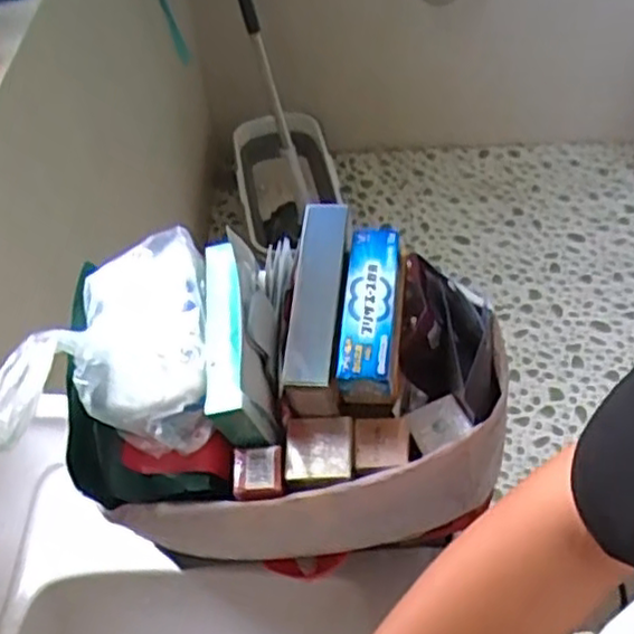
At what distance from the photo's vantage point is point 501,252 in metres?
1.99

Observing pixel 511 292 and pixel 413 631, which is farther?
pixel 511 292

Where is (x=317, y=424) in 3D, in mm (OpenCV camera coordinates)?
(0, 68, 474)

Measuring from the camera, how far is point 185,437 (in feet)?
1.49

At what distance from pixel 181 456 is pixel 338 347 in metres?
0.12

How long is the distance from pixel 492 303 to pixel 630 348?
333 millimetres

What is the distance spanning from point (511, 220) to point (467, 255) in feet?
0.62

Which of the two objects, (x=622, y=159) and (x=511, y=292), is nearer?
(x=511, y=292)

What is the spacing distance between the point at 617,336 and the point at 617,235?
1.229 ft

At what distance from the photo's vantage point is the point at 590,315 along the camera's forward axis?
184.2cm

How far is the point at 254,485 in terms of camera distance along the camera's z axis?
1.483ft

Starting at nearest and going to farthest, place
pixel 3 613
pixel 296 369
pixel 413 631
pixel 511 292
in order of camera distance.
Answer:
1. pixel 413 631
2. pixel 296 369
3. pixel 3 613
4. pixel 511 292

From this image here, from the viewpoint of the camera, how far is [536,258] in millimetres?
1981

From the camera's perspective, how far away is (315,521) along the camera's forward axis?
48.5 centimetres

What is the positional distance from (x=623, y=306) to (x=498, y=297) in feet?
0.99

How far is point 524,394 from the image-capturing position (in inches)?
66.52

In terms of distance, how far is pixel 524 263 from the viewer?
197.0 centimetres

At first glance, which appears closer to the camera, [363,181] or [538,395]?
[538,395]

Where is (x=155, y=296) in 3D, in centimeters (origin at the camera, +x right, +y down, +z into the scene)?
(-10.3, -1.3, 48.0)

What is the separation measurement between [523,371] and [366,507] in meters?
1.33

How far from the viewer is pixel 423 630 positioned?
359mm

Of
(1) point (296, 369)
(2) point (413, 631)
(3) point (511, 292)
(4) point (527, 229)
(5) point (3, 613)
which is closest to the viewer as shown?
(2) point (413, 631)

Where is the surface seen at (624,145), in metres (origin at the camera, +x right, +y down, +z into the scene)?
(0.918, -0.510, 2.286)
